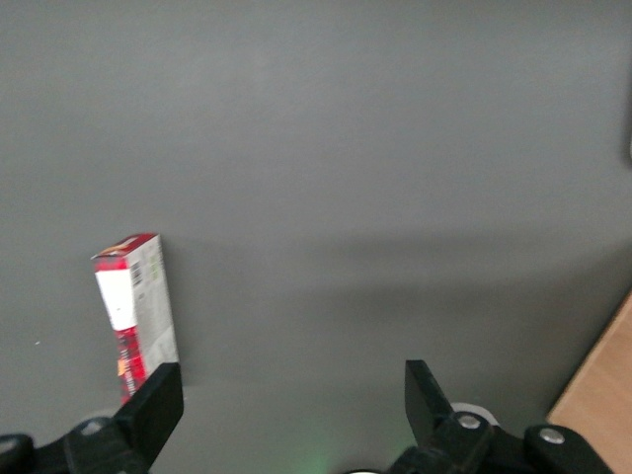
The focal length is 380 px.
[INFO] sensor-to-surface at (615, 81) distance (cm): 48.8
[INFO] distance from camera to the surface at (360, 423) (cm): 62.3
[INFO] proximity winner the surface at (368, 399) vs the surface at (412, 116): surface at (412, 116)
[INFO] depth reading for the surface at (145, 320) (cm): 49.9
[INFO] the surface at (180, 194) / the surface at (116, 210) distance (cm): 9.6
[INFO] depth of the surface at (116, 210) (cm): 53.6
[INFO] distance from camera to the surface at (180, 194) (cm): 52.9
